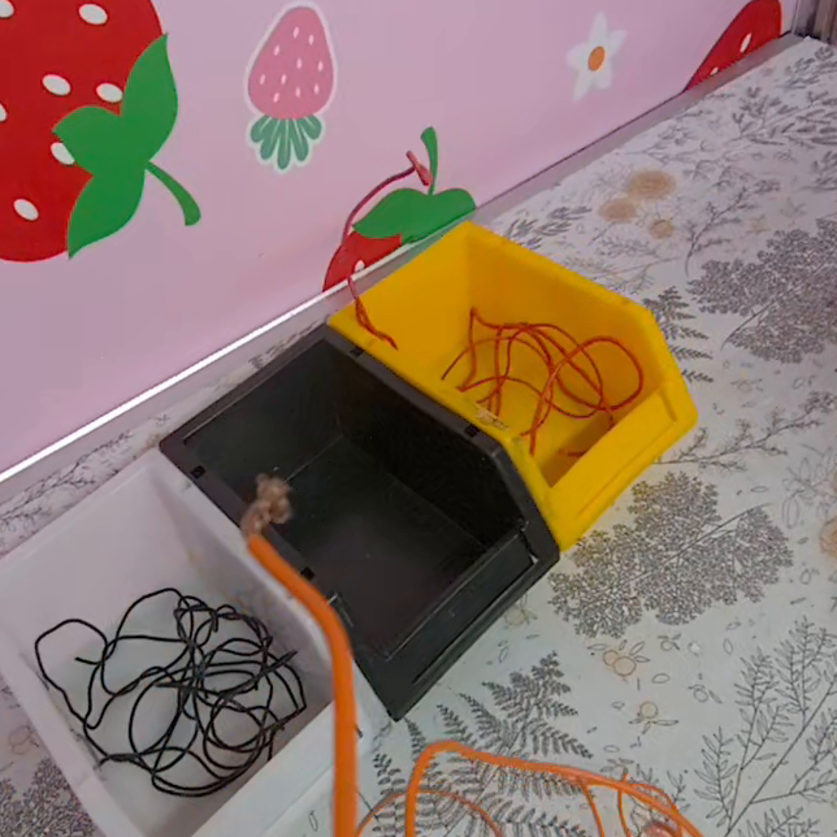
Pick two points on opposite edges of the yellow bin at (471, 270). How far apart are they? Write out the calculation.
Actual size ≈ 18.7 cm
Edge pixels: (420, 250), (645, 468)
Size in pixels = √((645 − 420)² + (468 − 250)²) = 313 px
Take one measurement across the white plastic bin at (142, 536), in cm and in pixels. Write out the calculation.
Actual size ≈ 18.4 cm
Edge pixels: (53, 523), (285, 828)
Size in pixels = √((285 − 53)² + (828 − 523)²) = 383 px
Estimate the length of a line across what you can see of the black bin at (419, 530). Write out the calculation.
Actual size ≈ 18.3 cm
Edge pixels: (263, 370), (485, 627)
Size in pixels = √((485 − 263)² + (627 − 370)²) = 340 px
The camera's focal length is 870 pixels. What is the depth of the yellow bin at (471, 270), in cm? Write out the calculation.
Distance = focal length × actual size / size in pixels = 870 × 18.7 / 313 = 52.0 cm
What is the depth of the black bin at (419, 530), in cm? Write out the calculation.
Distance = focal length × actual size / size in pixels = 870 × 18.3 / 340 = 46.8 cm
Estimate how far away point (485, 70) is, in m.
0.66
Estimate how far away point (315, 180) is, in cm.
63.0
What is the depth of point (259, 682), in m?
0.45
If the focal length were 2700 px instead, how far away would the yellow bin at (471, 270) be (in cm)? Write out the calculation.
Distance = focal length × actual size / size in pixels = 2700 × 18.7 / 313 = 161.3 cm
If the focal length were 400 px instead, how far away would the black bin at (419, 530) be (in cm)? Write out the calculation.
Distance = focal length × actual size / size in pixels = 400 × 18.3 / 340 = 21.5 cm
